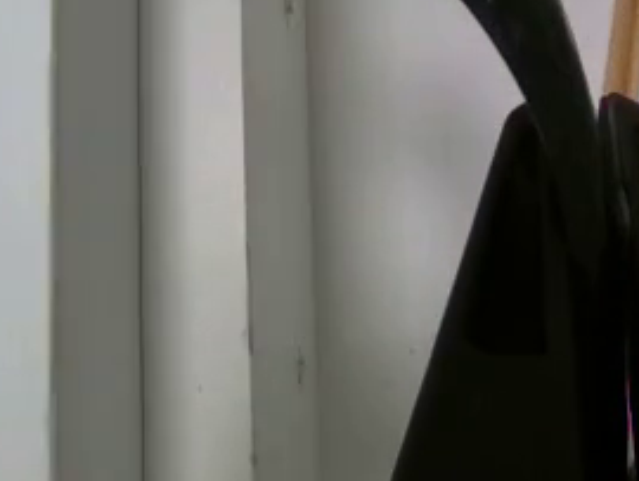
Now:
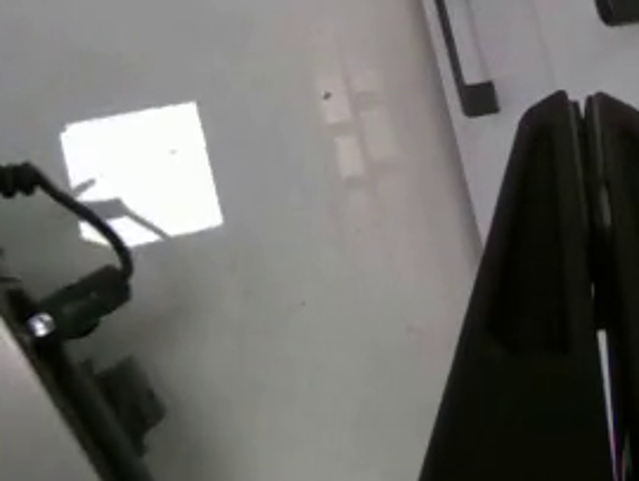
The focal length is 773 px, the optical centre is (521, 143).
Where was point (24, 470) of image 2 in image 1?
out of view
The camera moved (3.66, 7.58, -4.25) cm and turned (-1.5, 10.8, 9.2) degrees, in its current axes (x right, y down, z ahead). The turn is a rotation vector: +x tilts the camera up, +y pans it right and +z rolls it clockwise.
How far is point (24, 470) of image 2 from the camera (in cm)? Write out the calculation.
Same point in image 1: out of view, so can't triangulate
Estimated depth ≈ 38.5 cm
